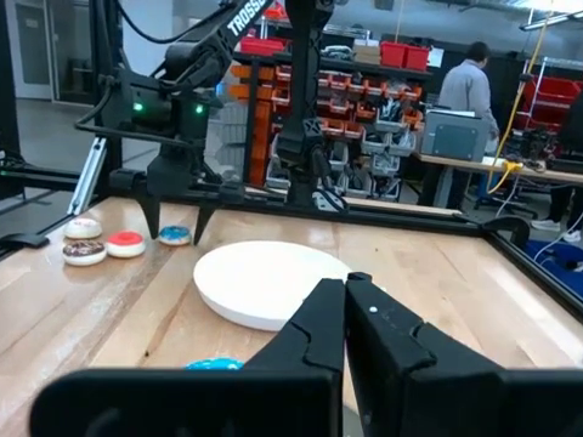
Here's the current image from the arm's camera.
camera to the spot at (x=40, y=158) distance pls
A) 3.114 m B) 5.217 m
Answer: A)
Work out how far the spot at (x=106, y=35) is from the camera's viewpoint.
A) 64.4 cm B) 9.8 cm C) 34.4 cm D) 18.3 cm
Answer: A)
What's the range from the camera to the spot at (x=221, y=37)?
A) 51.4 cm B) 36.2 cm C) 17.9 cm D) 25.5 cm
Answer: A)
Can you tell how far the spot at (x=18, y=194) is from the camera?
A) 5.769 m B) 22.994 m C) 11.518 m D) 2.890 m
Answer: D)
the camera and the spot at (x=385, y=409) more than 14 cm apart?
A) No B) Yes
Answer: A)
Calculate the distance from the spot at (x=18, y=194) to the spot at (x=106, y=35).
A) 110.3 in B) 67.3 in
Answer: A)
